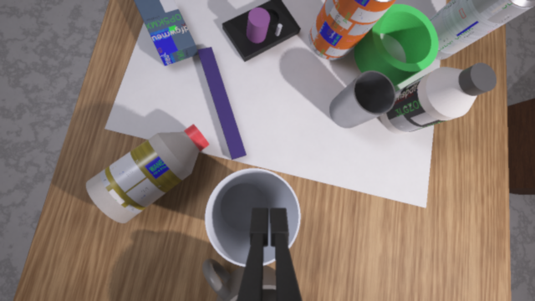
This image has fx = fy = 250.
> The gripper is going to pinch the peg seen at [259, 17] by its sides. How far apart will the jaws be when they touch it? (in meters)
0.026
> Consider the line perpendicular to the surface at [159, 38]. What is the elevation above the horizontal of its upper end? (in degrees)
90
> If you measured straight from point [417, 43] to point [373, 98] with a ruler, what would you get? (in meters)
0.122
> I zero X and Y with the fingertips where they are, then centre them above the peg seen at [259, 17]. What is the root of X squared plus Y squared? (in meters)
0.220
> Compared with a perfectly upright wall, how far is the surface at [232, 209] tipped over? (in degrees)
90
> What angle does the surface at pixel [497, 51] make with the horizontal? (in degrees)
0
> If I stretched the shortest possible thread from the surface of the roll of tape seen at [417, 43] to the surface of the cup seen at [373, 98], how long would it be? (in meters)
0.037
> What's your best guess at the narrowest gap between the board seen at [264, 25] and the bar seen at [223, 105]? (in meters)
0.030
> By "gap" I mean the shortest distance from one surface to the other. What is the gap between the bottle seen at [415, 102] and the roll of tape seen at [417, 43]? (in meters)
0.013
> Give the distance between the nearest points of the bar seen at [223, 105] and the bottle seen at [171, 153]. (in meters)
0.023
